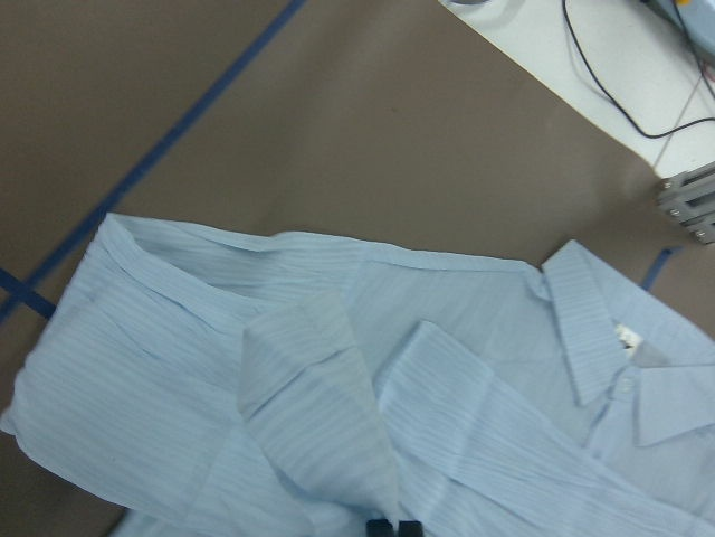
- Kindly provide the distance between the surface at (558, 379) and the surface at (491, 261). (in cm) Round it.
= 11
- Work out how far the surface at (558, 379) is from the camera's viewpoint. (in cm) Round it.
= 43
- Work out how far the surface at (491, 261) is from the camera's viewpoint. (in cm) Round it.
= 43
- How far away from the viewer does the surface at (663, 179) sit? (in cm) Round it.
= 49
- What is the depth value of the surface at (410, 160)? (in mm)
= 435
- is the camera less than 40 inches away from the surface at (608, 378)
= Yes
